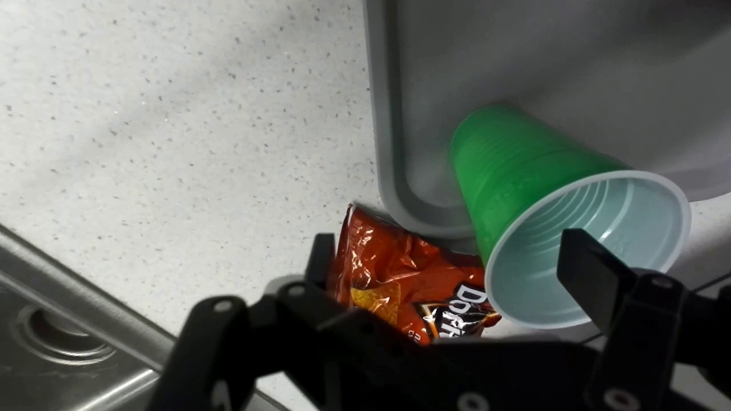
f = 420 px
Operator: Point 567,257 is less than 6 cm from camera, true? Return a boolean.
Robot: false
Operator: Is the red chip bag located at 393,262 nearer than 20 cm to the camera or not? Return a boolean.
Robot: false
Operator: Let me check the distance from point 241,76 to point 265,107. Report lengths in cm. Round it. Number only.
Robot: 2
